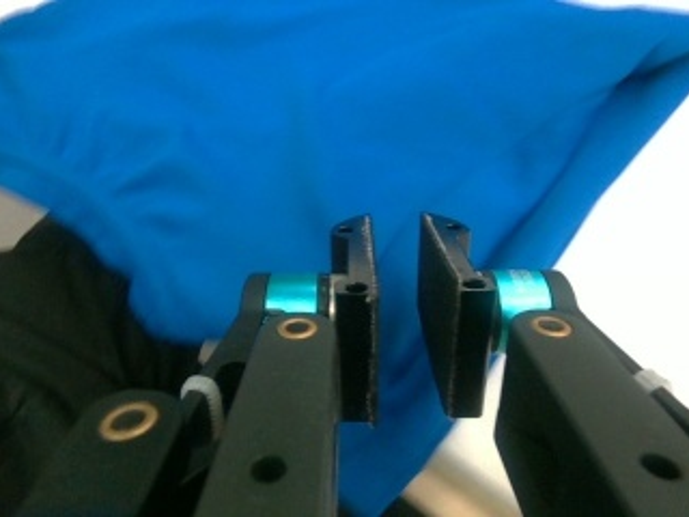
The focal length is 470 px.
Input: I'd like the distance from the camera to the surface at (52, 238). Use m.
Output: 0.380 m.
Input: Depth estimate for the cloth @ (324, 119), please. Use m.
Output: 0.198 m.
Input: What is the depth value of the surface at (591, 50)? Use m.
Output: 0.185 m.
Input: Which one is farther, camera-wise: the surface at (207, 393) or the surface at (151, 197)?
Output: The surface at (151, 197).
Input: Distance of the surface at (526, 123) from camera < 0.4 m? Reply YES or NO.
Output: YES.
